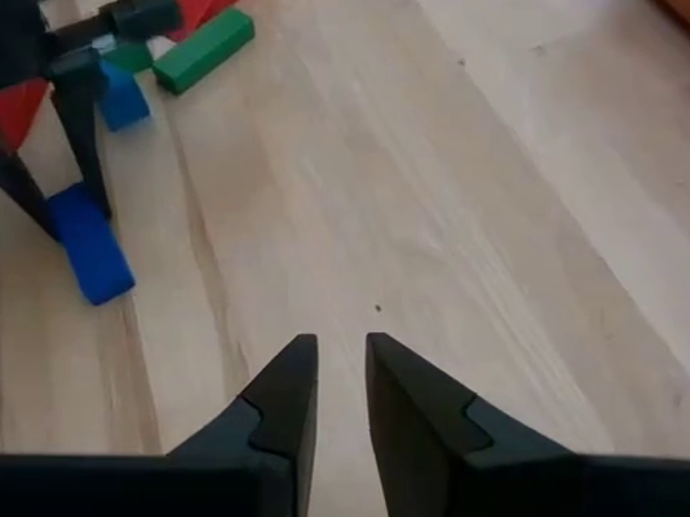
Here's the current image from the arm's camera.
[request] the camera and the spot at pixel (273, 186) less than 70cm apart? Reply YES or NO.
[reply] YES
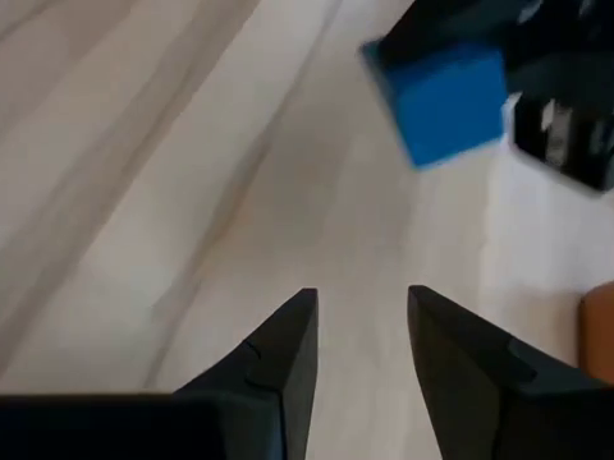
[request] the camera and the spot at pixel (496, 78) less than 20cm apart? Reply YES or NO.
[reply] YES
